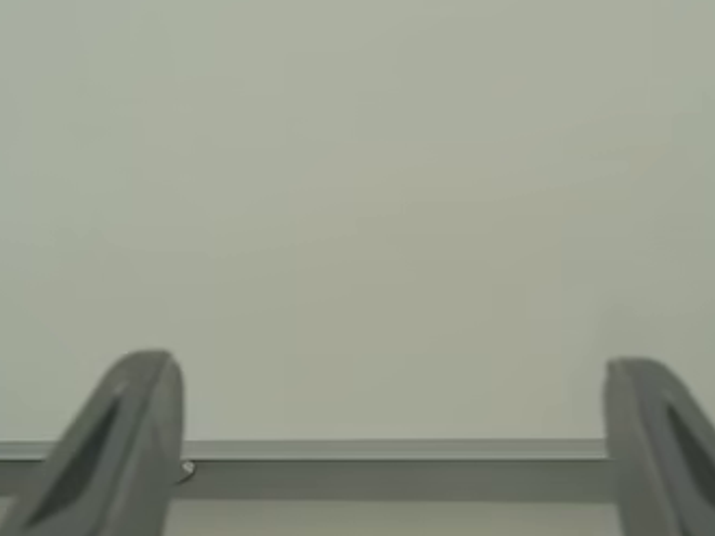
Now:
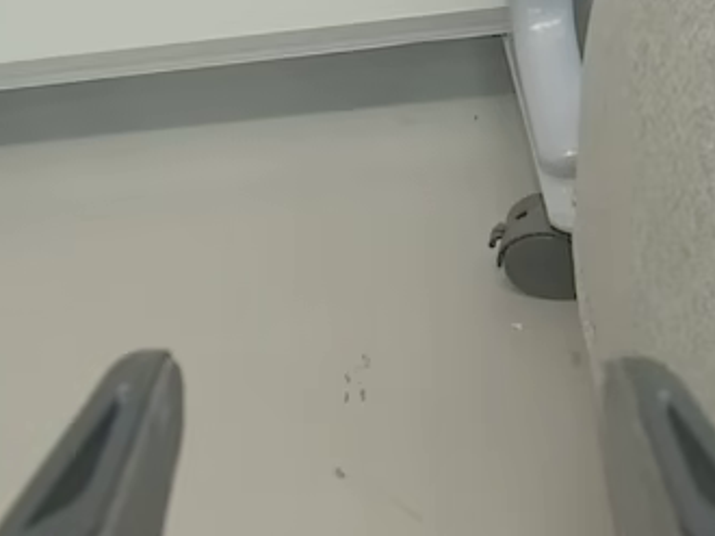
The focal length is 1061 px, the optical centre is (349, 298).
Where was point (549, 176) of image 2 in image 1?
out of view
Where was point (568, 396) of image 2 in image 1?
out of view
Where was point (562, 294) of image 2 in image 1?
out of view
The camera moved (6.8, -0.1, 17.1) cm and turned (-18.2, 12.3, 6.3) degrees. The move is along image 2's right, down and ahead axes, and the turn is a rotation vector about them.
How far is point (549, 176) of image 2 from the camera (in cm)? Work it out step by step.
In image 1: out of view, so can't triangulate
Depth by eye ≈ 59.6 cm
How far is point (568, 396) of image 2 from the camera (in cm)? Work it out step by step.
In image 1: out of view, so can't triangulate
Depth by eye ≈ 56.4 cm
